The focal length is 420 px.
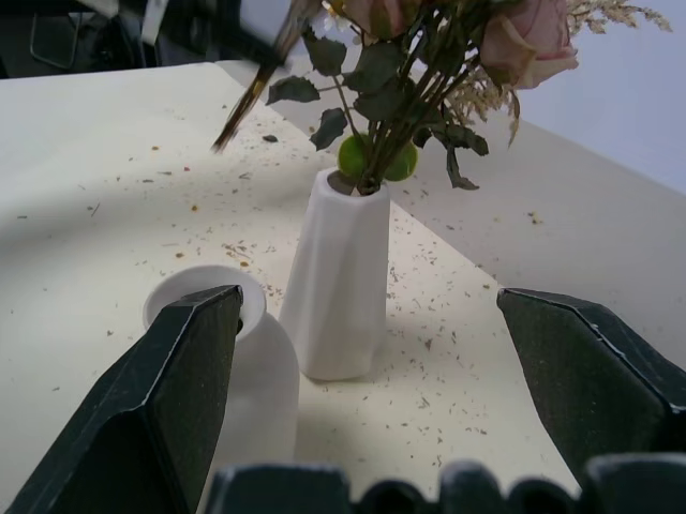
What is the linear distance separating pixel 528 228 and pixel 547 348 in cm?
42.2

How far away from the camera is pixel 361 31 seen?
0.590 ft

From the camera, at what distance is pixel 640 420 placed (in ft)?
0.200

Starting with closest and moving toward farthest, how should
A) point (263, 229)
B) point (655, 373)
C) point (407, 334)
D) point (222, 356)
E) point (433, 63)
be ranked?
point (655, 373) < point (222, 356) < point (433, 63) < point (407, 334) < point (263, 229)

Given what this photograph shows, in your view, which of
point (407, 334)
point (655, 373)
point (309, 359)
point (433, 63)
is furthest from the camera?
point (407, 334)

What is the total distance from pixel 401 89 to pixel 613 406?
0.160 m

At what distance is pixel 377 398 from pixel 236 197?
0.880 ft

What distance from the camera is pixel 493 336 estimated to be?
33.5 cm

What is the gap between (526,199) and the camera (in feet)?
1.688

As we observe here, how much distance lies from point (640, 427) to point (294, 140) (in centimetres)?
55.1

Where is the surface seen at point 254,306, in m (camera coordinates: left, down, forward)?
(0.031, 0.019, 0.162)

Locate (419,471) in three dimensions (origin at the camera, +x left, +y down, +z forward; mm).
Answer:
(-49, 127, 247)

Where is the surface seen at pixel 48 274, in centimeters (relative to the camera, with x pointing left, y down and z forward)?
(23.3, 1.5, 34.1)

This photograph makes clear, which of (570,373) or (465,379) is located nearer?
(570,373)

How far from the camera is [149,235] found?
1.280 ft

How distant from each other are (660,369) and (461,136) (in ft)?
0.554

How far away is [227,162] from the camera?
50.8cm

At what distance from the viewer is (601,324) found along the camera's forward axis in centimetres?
7.2

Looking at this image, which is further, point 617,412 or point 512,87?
point 512,87

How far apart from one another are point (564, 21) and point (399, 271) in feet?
0.810

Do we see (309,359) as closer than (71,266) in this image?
Yes

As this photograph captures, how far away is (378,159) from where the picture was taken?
218mm

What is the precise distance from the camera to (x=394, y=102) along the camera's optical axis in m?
0.194
